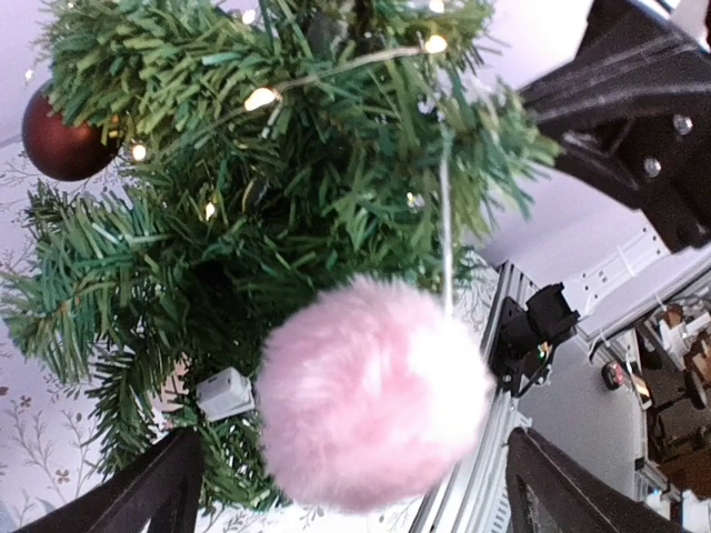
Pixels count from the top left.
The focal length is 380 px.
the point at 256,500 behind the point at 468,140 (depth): 62 mm
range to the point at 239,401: 165 mm
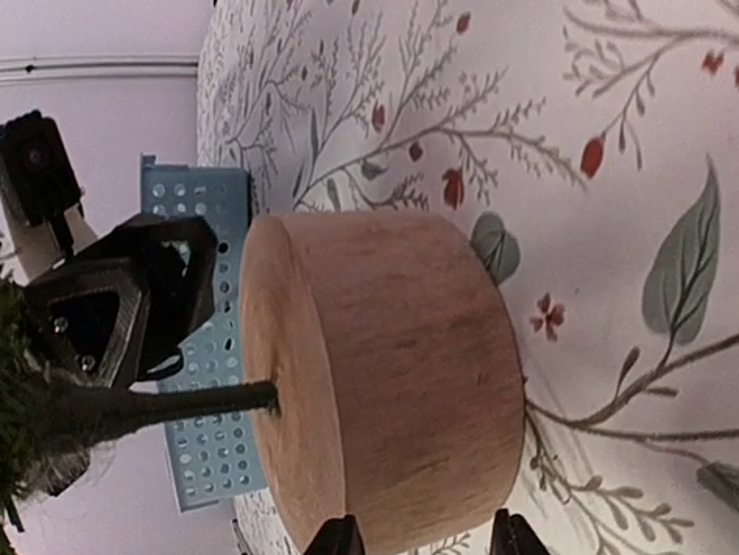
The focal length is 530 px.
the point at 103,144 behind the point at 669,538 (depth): 653 mm
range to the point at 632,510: 94 mm
